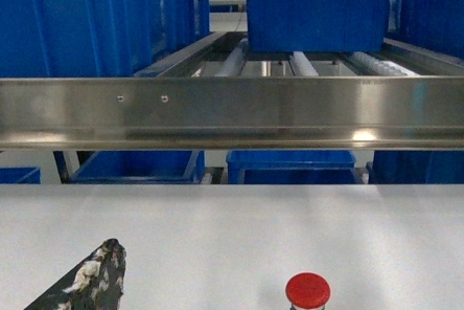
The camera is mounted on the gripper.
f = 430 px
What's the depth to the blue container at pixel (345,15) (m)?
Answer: ~0.976 m
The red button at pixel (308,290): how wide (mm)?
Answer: ~37 mm
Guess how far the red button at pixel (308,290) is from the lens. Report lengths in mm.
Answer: ~363 mm
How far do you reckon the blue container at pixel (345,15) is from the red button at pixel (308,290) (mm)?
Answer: ~768 mm
